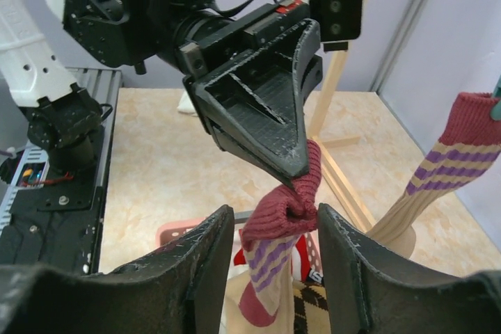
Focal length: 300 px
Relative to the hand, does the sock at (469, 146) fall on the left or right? My answer: right.
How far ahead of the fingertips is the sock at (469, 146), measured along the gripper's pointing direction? 9.1 cm.
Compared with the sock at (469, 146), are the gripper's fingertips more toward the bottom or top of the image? The gripper's fingertips are closer to the bottom edge than the sock at (469, 146).
